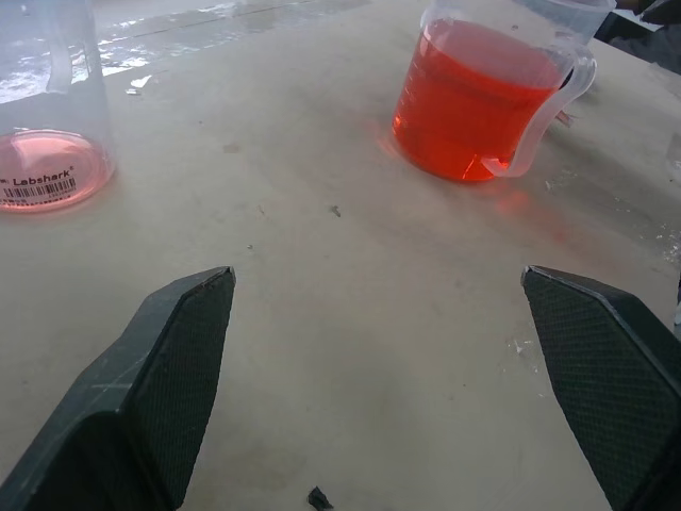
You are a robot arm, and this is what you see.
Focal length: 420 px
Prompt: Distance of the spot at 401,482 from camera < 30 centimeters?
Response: yes

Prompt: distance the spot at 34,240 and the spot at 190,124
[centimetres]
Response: Taking depth into account, the spot at 34,240 and the spot at 190,124 are 10.3 centimeters apart.

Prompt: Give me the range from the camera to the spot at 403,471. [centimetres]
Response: The camera is separated from the spot at 403,471 by 13.5 centimeters.

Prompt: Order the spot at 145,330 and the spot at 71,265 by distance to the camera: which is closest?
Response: Of the spot at 145,330 and the spot at 71,265, the lower depth value goes to the spot at 145,330.

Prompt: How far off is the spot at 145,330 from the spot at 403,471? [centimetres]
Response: Straight-line distance, the spot at 403,471 to the spot at 145,330: 10.3 centimeters.

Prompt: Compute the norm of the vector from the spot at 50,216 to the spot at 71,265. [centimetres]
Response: The spot at 71,265 lies at a distance from the spot at 50,216 of about 2.8 centimeters.

